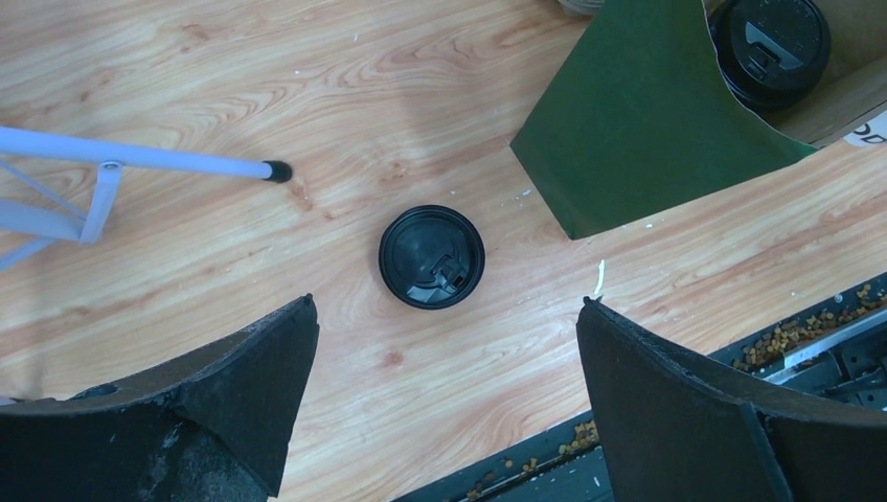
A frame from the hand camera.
the depth at the loose lid at (431, 256), in centimeters? Number only.
40.3
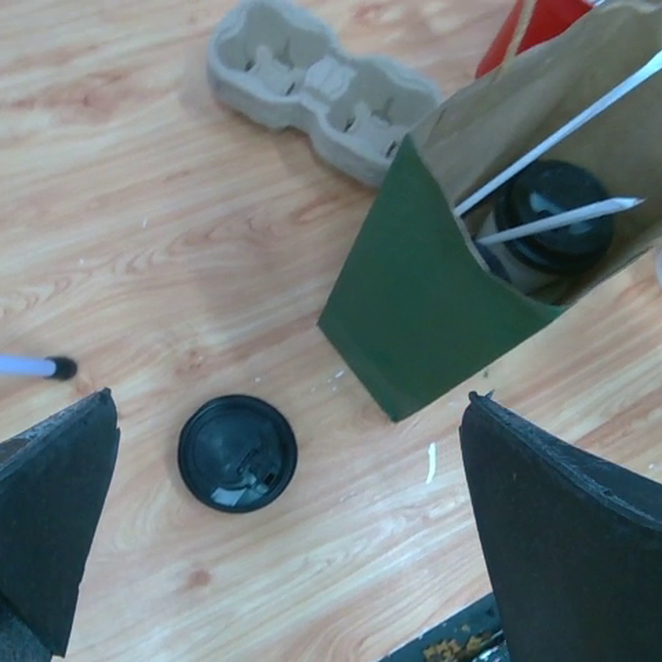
the depth at the loose black lid at (237, 453), in centimeters? Number only.
46.7
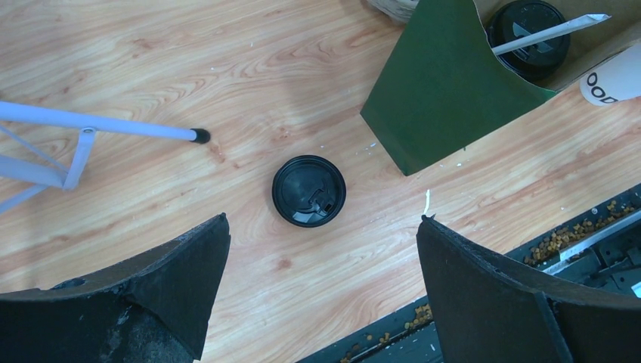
the depth at the lid at (323, 219), in centimeters? Number only.
41.0
